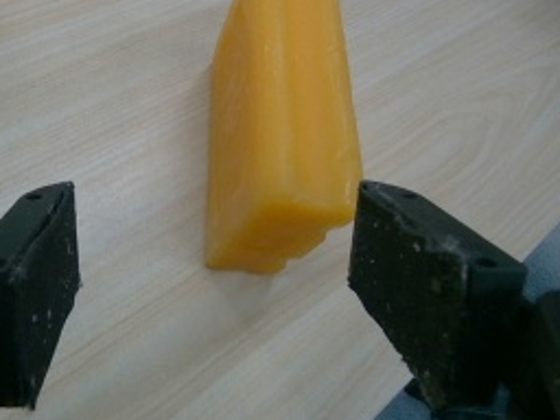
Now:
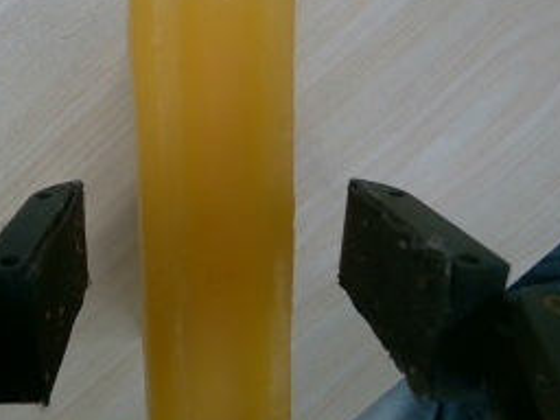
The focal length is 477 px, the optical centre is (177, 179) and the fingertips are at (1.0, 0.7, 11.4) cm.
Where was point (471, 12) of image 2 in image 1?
[416, 95]
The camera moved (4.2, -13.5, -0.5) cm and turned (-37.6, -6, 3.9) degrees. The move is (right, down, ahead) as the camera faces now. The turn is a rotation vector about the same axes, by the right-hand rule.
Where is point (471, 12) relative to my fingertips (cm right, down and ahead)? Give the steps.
In image 1: (416, 95)
Lens distortion: small
With the camera's turn undone = (416, 95) rotated by (37.6, 6, -3.9) degrees = (604, -409)
Parallax in y = -409 - 12 = -421 px
Pixels from centre = -409 - 179 = -588 px
Depth = (focal length × move down - pixels from centre × move ahead) / parallax = (477 × (-13.5) - (-588) × (-0.5)) / (-421) = (-6439.5 - 294) / (-421) = -6733.5 / (-421) = 16.0 cm
Right of the camera ≈ 10.0 cm
Down from the camera ≈ -5.7 cm
Offset = (right, down, depth) - fingertips = (10.0, -5.7, 16.0) - (1.0, 0.7, 11.4) = (9.0, -6.4, 4.6) cm
Would closing now pinch that exact spot? no
